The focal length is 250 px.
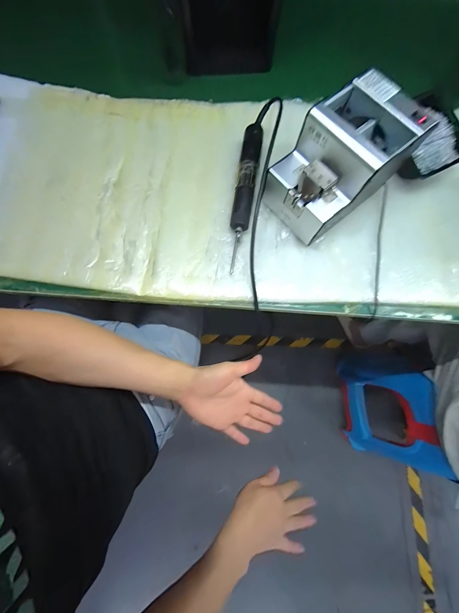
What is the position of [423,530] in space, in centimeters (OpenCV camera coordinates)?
(79.7, 91.9, 108.7)

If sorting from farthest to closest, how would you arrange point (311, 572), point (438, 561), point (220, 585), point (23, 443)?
point (311, 572)
point (438, 561)
point (220, 585)
point (23, 443)

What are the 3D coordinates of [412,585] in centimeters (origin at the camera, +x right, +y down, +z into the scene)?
(71.5, 109.2, 104.3)

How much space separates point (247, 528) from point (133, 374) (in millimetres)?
278

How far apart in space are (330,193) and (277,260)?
0.128 meters

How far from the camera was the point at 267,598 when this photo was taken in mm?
1305

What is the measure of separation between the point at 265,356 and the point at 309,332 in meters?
0.235

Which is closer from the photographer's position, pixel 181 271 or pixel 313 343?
pixel 181 271

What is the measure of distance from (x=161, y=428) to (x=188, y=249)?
1.036ft

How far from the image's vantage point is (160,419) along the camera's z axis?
43.2 centimetres

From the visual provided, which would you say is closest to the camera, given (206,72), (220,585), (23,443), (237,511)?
(23,443)

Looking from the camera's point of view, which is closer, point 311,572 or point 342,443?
point 342,443

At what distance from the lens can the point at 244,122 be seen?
43.6cm

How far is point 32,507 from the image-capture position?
21.5 cm

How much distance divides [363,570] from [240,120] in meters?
1.740

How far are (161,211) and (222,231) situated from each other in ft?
0.401

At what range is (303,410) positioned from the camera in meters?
1.163

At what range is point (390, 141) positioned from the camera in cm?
35.8

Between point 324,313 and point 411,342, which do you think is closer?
point 324,313

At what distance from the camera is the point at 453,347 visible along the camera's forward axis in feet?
2.100

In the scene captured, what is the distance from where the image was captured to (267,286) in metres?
0.421

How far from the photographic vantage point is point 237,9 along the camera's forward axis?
478 mm

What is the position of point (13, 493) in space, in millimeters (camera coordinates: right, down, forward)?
(-186, 159, 209)
